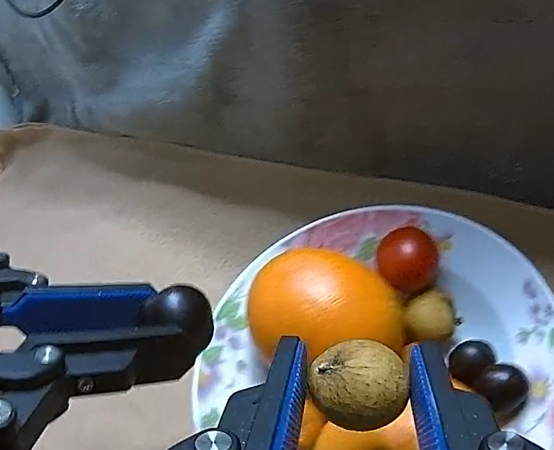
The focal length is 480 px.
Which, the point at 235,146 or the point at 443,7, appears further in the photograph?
the point at 235,146

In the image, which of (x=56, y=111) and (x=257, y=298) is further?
(x=56, y=111)

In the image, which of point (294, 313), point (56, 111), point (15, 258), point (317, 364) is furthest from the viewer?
point (56, 111)

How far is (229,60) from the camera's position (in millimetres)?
244

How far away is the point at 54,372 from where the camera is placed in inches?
4.39

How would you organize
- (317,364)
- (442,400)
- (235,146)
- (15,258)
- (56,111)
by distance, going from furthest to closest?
(56,111) > (15,258) > (235,146) > (317,364) > (442,400)

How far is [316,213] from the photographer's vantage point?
0.298 m

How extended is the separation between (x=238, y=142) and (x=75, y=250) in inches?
6.89

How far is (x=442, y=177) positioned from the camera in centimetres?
25.2

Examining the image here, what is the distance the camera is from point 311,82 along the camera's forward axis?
23.0 cm

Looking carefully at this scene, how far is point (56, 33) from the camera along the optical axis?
1.081 feet

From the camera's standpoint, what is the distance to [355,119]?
241 millimetres

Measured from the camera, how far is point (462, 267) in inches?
8.83

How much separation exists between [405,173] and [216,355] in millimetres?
145

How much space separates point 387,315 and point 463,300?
52mm

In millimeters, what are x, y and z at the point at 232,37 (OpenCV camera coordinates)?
(-25, -96, 232)

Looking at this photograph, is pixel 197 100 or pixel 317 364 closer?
pixel 317 364

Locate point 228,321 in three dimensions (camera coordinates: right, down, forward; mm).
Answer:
(-26, 51, 248)

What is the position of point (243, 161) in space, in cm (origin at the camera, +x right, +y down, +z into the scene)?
(-2.6, -4.7, 35.0)

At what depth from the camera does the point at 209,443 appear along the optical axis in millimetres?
80

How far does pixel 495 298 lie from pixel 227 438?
172mm

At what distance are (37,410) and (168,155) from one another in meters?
0.309

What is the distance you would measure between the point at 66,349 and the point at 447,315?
166 mm
